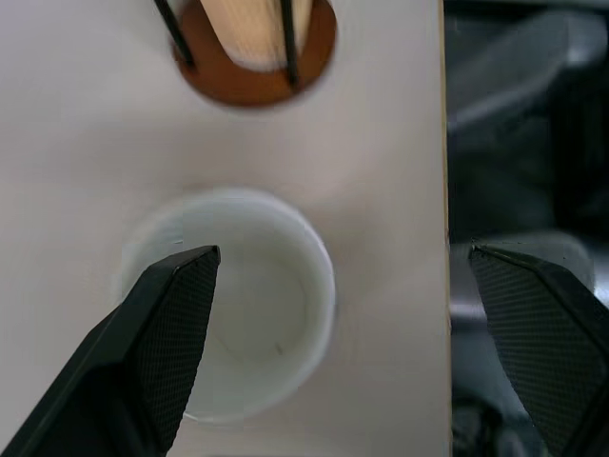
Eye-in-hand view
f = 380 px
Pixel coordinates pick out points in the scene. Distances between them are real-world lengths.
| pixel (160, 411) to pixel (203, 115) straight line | 20.1 cm |
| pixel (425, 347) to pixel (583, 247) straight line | 21.3 cm |
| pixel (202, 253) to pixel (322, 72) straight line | 17.9 cm |
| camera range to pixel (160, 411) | 6.6 cm |
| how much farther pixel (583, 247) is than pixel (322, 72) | 8.7 cm |
